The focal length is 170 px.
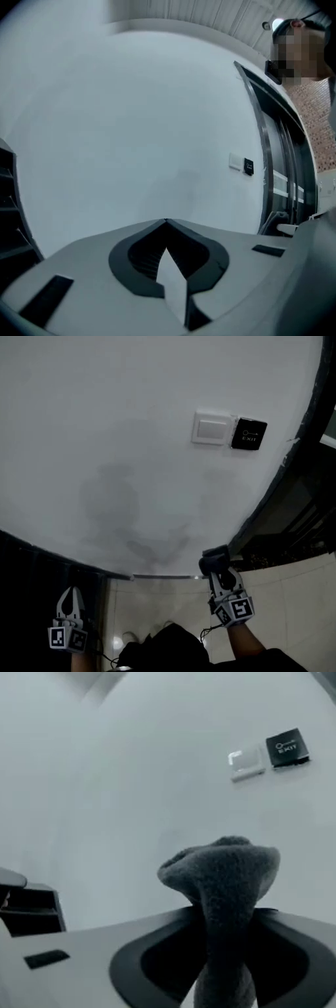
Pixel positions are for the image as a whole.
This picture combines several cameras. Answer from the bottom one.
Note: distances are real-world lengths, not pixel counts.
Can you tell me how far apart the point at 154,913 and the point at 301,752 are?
1.808 ft

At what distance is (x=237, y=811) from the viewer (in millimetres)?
334

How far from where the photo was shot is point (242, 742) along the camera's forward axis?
1.142 ft

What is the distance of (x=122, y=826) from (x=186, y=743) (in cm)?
39.0

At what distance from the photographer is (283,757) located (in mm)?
259

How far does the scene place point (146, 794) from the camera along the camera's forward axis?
1.973ft

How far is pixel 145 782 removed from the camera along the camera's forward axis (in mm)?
624

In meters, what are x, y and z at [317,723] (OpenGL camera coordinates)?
(0.305, 0.253, -0.205)

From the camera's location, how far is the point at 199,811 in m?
0.415

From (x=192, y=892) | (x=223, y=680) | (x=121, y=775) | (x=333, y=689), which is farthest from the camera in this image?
(x=121, y=775)

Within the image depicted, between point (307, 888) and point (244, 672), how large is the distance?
2.339 ft

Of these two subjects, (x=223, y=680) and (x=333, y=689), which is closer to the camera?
(x=333, y=689)

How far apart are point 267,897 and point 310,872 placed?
0.298 ft

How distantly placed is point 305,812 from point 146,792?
512mm

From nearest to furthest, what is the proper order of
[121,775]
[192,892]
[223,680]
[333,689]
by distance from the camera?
[192,892] → [333,689] → [223,680] → [121,775]

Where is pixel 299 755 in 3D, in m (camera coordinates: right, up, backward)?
(0.253, 0.168, -0.233)

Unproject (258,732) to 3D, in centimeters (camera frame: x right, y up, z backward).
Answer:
(20.9, 26.9, -31.6)

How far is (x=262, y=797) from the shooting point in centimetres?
29.5

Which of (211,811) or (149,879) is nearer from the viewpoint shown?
(211,811)

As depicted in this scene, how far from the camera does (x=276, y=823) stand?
26.6 centimetres

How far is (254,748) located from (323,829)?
0.246 m

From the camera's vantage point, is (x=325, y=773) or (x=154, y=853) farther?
(x=154, y=853)

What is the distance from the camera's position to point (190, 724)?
1.673 feet
